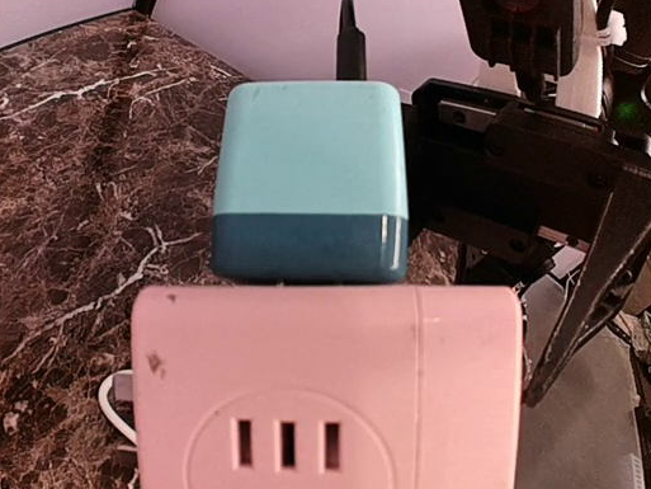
What distance separates the surface at (72,73) from the surface at (201,216)?
Close to 0.285m.
Give an estimate of the distance between the surface at (60,121) and the surface at (638,461).
I'd say 1.022m.
From the camera's point of view, which is nearer: the surface at (60,121) or the surface at (638,461)?
That's the surface at (60,121).
Let me know the depth of the surface at (201,216).
Approximately 0.442m.
How far from the camera would you say the surface at (3,139) is?
0.360m from the camera.
Estimate the distance that separates the surface at (518,219) and the surface at (298,309).
Straight line: 0.139m.
